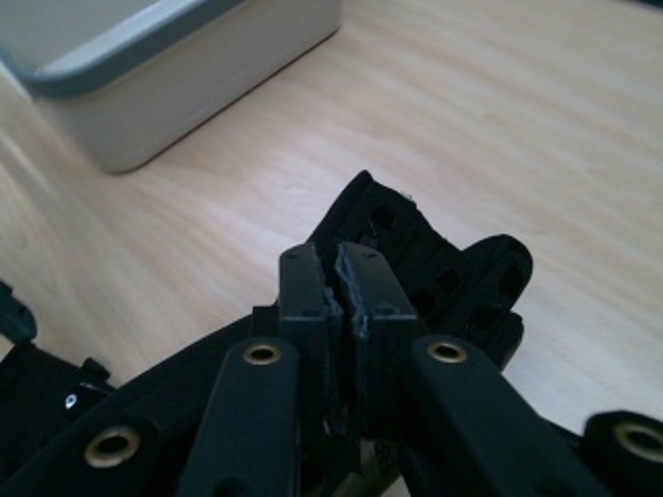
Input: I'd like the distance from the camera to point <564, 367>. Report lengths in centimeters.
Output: 23.3
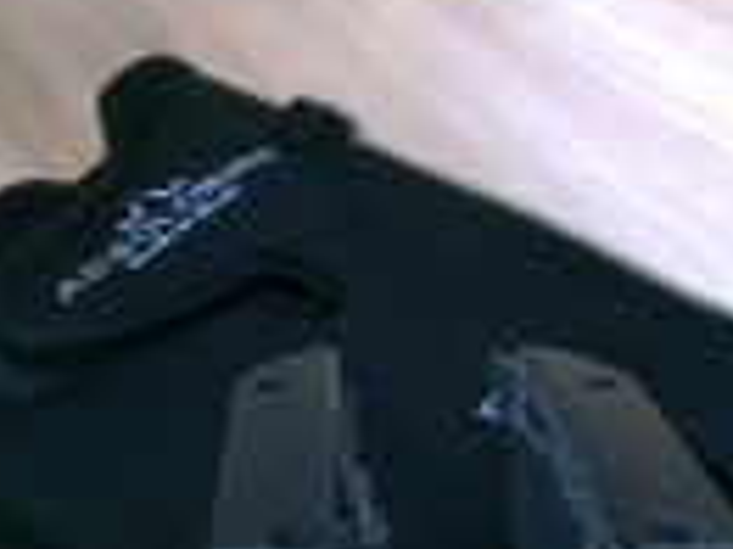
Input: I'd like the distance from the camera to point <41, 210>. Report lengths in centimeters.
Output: 25.2
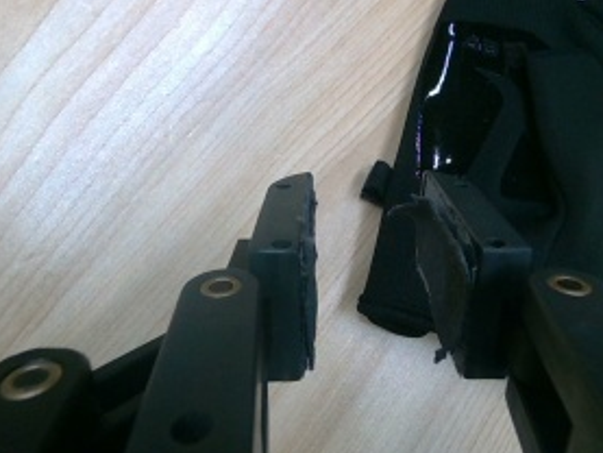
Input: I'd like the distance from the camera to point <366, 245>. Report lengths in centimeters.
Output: 16.2
